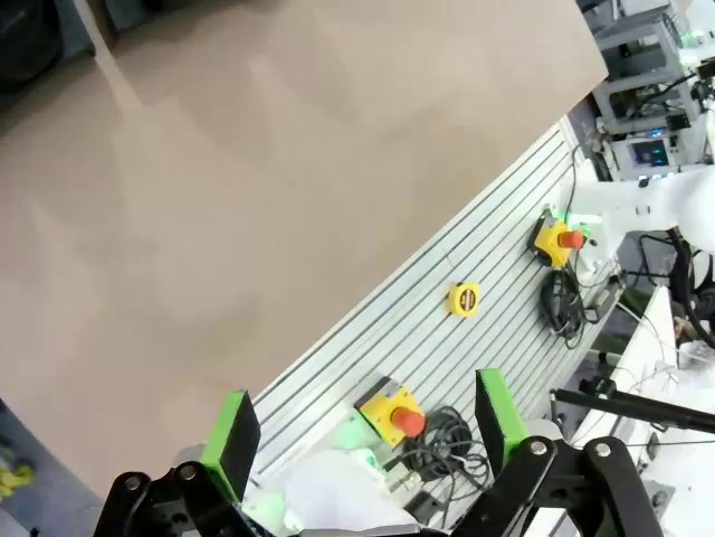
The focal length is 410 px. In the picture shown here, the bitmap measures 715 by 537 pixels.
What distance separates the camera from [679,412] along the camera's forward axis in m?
0.494

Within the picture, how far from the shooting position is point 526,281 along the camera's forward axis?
0.811 m

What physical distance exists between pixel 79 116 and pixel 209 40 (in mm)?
154

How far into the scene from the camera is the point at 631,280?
2627 millimetres

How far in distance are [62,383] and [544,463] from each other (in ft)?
1.324

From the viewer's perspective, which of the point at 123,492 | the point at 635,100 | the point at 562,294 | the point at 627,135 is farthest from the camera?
the point at 627,135

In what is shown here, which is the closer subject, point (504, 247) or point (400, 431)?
point (400, 431)

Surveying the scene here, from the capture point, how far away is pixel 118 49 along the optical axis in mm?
309

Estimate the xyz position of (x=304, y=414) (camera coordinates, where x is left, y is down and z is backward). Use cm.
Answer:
(8.5, 21.0, -58.6)

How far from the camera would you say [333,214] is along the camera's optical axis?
43.9cm

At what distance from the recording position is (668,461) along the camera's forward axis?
1.033 metres

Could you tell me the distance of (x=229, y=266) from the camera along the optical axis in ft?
1.271

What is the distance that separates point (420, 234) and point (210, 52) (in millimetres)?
324

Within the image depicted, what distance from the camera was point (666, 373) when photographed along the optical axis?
1024 millimetres

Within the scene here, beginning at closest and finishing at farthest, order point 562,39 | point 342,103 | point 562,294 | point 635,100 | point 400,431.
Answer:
point 342,103 < point 400,431 < point 562,39 < point 562,294 < point 635,100

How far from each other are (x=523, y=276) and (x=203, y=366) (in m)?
0.661

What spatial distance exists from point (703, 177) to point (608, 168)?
2.200m

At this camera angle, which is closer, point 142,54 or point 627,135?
point 142,54

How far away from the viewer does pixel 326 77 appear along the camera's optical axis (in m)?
0.422

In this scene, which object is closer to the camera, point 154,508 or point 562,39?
point 154,508

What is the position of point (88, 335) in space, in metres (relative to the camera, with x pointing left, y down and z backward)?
(0.257, 0.056, -0.321)

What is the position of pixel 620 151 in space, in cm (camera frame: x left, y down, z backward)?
(-186.9, -89.1, -240.8)

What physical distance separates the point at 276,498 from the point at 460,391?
393mm
